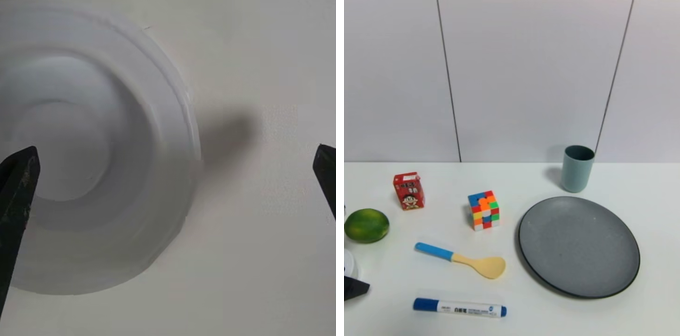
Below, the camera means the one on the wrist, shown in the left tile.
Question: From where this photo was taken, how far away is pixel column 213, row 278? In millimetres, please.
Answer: Pixel column 213, row 278 lies at roughly 177 millimetres from the camera.

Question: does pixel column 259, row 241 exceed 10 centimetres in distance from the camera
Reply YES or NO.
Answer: YES.

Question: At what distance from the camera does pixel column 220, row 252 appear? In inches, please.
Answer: The range from the camera to pixel column 220, row 252 is 7 inches.

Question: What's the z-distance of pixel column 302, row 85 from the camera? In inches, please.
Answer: Measured from the camera, pixel column 302, row 85 is 6 inches away.

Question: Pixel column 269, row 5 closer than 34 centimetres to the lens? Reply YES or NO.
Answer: YES.

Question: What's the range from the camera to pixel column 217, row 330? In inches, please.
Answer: The distance from the camera to pixel column 217, row 330 is 7 inches.

